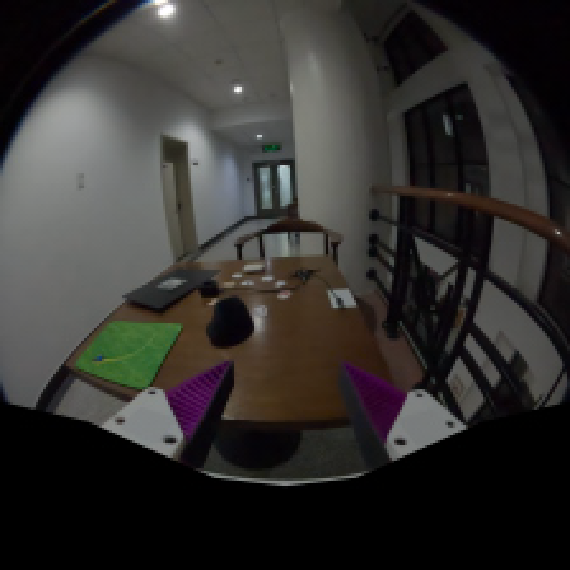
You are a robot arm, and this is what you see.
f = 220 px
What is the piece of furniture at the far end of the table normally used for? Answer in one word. sitting
How far off is the green mat at (125, 352) from whoever took this picture? approximately 1.2 ft
Which is closer to the camera if you compare the brown wooden table at (286, 357) and the chair at (296, 227)? the brown wooden table
The point at (446, 164) is how far from the camera? approximately 11.1 ft
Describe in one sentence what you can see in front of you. A brown wooden table with a green mat, a dark flat item, a black object and several small round pieces on it stands in a hallway beside a railing, with a gripper's purple-padded fingers in the foreground.
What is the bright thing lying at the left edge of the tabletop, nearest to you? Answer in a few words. a green mat
